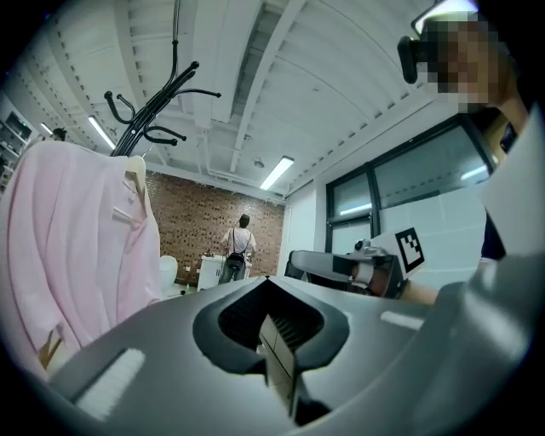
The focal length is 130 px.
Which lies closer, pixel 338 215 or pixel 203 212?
pixel 338 215

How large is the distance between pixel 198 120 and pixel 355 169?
254.0 cm

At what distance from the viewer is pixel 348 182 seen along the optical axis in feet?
7.17

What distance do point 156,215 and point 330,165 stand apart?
381.6 centimetres

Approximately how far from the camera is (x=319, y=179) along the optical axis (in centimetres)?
250.8

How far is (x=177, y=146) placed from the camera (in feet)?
7.51

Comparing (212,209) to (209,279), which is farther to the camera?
(212,209)

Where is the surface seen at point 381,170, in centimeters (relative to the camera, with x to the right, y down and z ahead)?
(174.0, -69.8, 156.9)

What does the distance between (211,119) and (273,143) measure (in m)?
1.09

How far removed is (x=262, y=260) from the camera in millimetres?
3161

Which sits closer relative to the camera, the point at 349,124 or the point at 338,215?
the point at 349,124

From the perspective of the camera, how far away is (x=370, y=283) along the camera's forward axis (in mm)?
126

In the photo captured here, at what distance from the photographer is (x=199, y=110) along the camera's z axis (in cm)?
120.5

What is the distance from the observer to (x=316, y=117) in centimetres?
146.3

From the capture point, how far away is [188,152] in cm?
251.8

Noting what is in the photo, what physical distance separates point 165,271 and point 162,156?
255.2cm

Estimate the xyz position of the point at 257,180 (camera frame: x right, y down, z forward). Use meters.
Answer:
(-0.274, -0.889, 3.142)

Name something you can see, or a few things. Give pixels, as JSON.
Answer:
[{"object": "ceiling", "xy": [281, 85]}]
